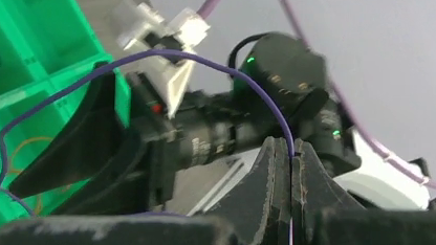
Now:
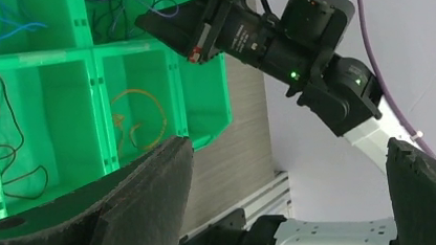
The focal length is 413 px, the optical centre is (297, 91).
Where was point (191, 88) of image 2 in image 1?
hidden
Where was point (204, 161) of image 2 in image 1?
hidden
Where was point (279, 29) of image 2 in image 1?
moved
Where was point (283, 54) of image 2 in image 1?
moved
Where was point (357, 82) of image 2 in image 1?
moved
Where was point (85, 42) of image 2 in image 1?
out of view
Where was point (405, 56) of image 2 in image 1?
[309, 15]
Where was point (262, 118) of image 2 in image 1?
hidden
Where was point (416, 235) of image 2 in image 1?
on the gripper
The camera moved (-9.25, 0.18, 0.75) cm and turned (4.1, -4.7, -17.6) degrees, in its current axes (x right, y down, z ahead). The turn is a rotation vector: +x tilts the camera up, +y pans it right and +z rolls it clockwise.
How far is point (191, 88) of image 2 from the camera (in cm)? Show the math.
Same point in image 1: hidden, so can't triangulate
Estimated depth ~ 66.6 cm
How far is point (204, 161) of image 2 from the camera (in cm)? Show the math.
Same point in image 1: hidden, so can't triangulate
Estimated depth ~ 72.5 cm
